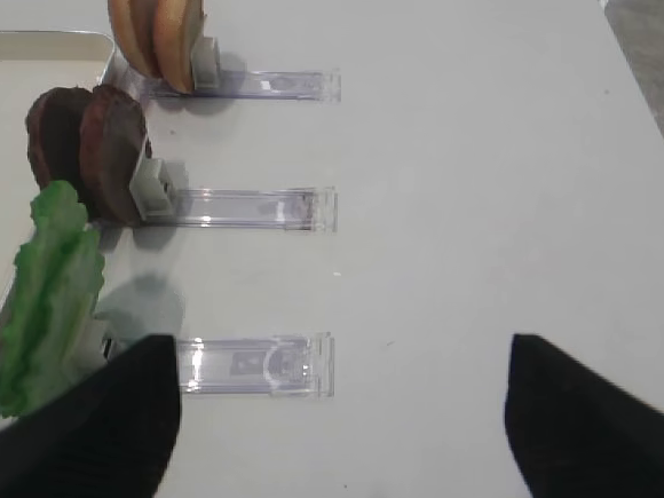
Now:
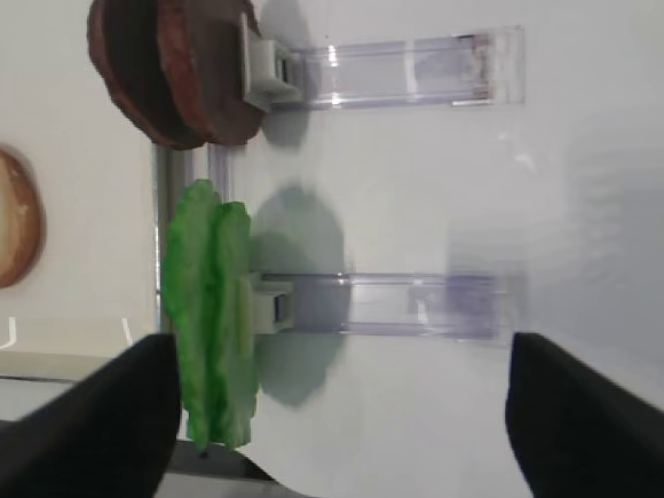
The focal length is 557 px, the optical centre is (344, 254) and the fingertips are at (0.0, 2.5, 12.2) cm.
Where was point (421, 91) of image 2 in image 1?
[265, 221]
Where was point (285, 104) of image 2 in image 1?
[157, 219]
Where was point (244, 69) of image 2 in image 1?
[134, 168]
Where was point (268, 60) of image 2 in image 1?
[155, 168]
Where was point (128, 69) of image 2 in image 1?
[51, 133]
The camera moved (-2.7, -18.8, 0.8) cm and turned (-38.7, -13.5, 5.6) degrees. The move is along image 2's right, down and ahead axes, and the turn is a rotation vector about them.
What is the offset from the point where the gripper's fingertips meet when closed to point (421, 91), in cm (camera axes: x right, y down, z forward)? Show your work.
Match in image 1: (265, 221)
Lens distortion: small
Without the rotation = (265, 221) rotated by (38.7, 13.5, -5.6) degrees = (371, -243)
Parallax in y = -243 - 91 = -334 px
Pixels from centre = -243 - 254 = -497 px
Depth = (focal length × move down - pixels from centre × move ahead) / parallax = (557 × (-18.8) - (-497) × 0.8) / (-334) = (-10471.6 - (-397.6)) / (-334) = -10074 / (-334) = 30.2 cm
Right of the camera = (x - centre x) × depth / focal length = (421 - 344) × 30.2 / 557 = 4.2 cm
Down from the camera = (y - centre y) × depth / focal length = (91 - 254) × 30.2 / 557 = -8.8 cm
From the fingertips = (right, down, depth) - fingertips = (4.2, -8.8, 30.2) - (0.0, 2.5, 12.2) = (4.2, -11.3, 18.0) cm
Between the fingers? no
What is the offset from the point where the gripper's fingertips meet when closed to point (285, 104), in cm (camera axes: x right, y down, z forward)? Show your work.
Match in image 1: (157, 219)
Lens distortion: small
Without the rotation = (157, 219) rotated by (38.7, 13.5, -5.6) degrees = (238, -215)
Parallax in y = -215 - 104 = -319 px
Pixels from centre = -215 - 254 = -469 px
Depth = (focal length × move down - pixels from centre × move ahead) / parallax = (557 × (-18.8) - (-469) × 0.8) / (-319) = (-10471.6 - (-375.2)) / (-319) = -10096.4 / (-319) = 31.7 cm
Right of the camera = (x - centre x) × depth / focal length = (285 - 344) × 31.7 / 557 = -3.4 cm
Down from the camera = (y - centre y) × depth / focal length = (104 - 254) × 31.7 / 557 = -8.5 cm
From the fingertips = (right, down, depth) - fingertips = (-3.4, -8.5, 31.7) - (0.0, 2.5, 12.2) = (-3.4, -11.0, 19.5) cm
Between the fingers? no
